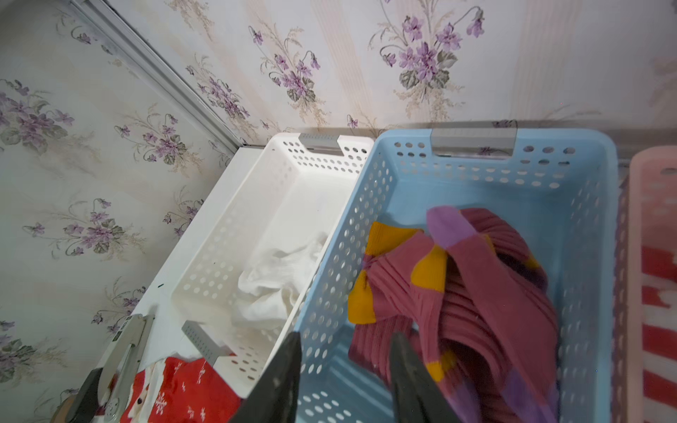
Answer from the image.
Figure out whether the blue basket at (410, 175) lies left or right of the hand.
right

Determine the left-right offset of the maroon socks at (483, 293) from the fingertips.
right: 10.7 centimetres

How much reach is still needed along the approach axis to get level with the maroon socks at (483, 293)?
7.3 centimetres

Estimate the camera's range to the blue basket at (410, 175).
33.6 centimetres

